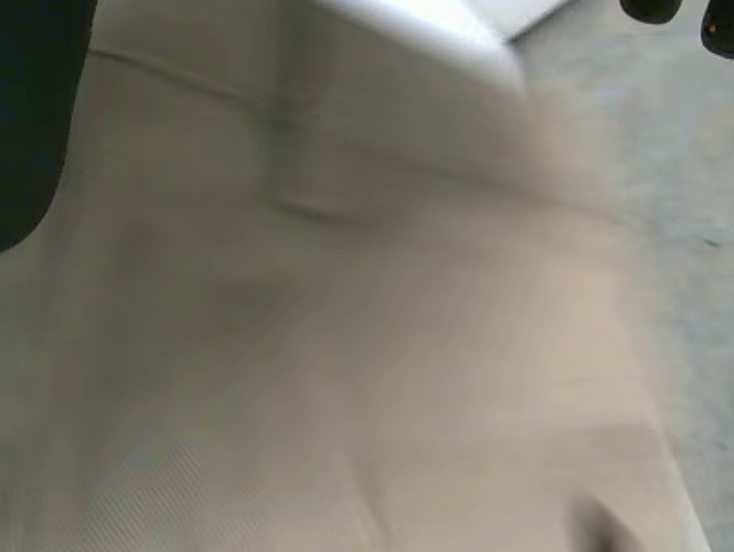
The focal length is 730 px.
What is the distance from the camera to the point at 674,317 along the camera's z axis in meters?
0.613

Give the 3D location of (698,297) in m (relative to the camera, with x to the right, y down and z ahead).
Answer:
(0.285, 0.019, 0.605)

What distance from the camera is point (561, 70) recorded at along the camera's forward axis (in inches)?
31.30

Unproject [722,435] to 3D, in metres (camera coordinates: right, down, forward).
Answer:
(0.279, 0.126, 0.557)

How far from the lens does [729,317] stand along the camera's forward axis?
0.581 meters

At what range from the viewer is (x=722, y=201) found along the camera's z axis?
61.7 cm

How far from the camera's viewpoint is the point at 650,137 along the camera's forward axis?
688 mm

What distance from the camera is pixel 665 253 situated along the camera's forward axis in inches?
25.16

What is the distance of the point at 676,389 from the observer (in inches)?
23.38

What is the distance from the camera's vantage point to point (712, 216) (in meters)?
0.618

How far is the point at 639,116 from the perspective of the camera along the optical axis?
2.313 ft
